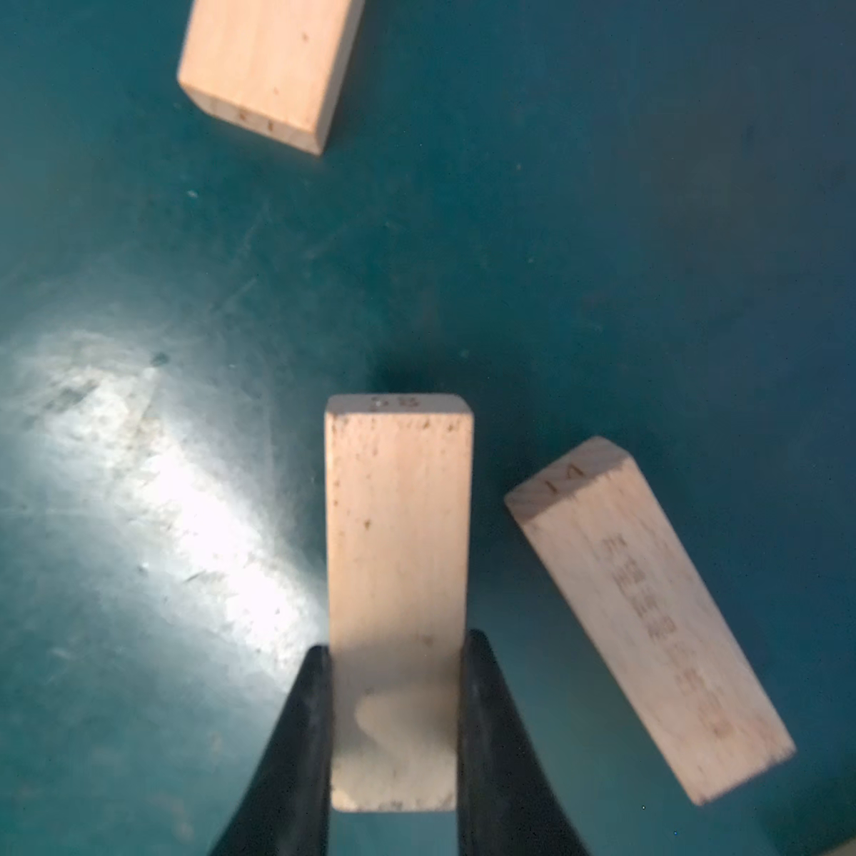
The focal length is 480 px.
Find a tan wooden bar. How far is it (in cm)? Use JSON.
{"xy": [396, 518], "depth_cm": 7.8}
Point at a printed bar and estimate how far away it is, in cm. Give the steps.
Location: (645, 617)
Endpoints: (556, 460), (753, 776)
Apparent size = √((753 - 556)² + (776 - 460)²) = 372 px
Real size ≈ 7.5 cm
Distance = focal length · real size / apparent size = 480 · 7.5 / 372 = 9.7 cm
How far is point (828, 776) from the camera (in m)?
0.117
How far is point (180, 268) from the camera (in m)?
0.098
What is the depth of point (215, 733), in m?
0.118
